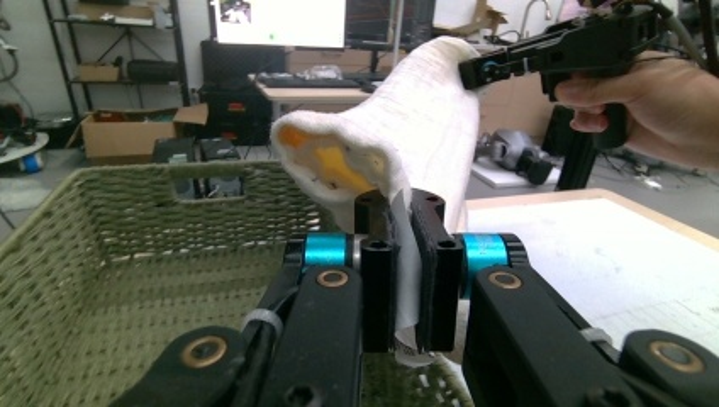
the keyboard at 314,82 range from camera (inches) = 67.5
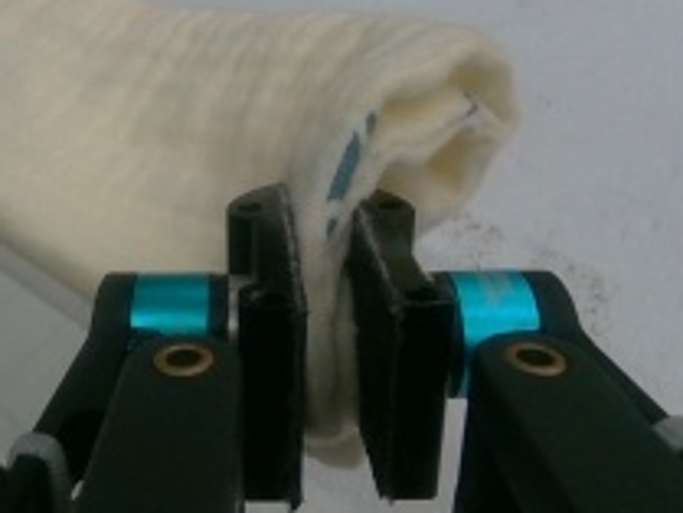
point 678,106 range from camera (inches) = 9.8
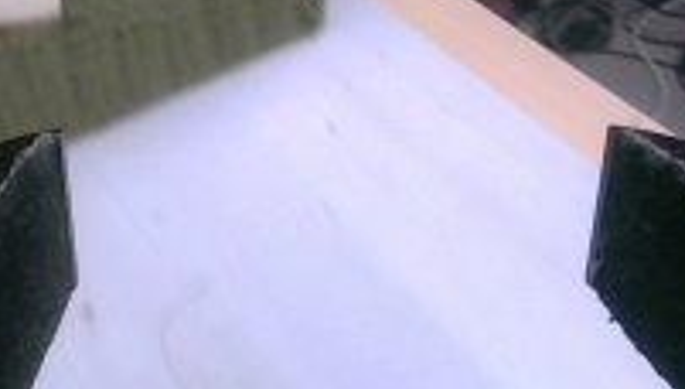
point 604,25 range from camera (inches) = 60.1
